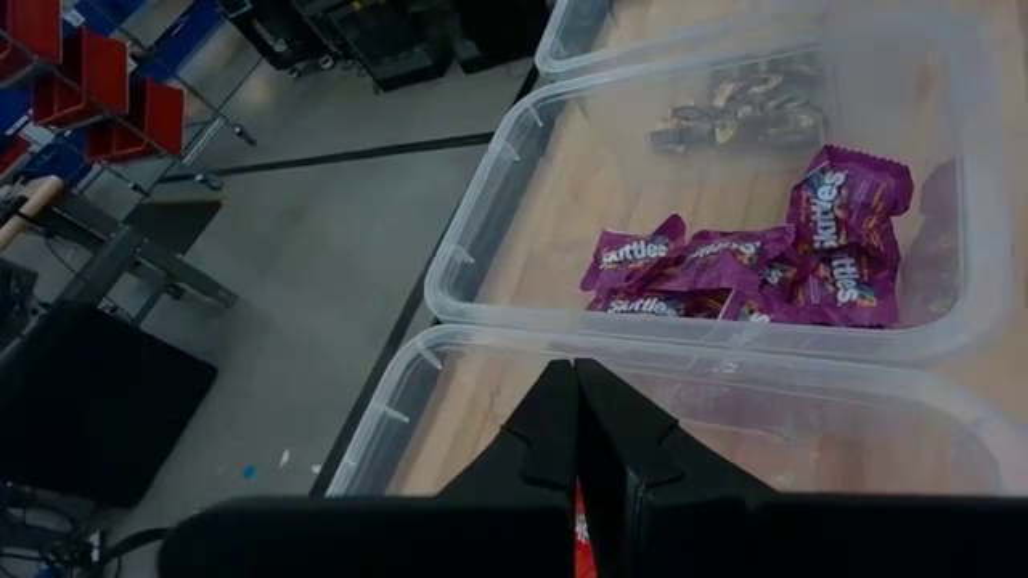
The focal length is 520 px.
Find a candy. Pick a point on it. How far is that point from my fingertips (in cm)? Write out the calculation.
Where the fingertips would meet: pixel (565, 384), depth ~ 11.0 cm
Candy: pixel (633, 257), depth ~ 38.8 cm
Forward = object depth - fingertip depth = 38.8 - 11.0 = 27.8 cm
Right of the fingertips ~ 7.6 cm
Down from the fingertips ~ -4.6 cm
Straight-line distance = sqrt(forward**2 + right**2 + down**2) = sqrt(27.8**2 + 7.6**2 + (-4.6)**2) = 29.2 cm
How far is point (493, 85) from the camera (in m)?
2.451
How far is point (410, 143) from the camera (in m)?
2.521
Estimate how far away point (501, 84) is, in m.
2.428
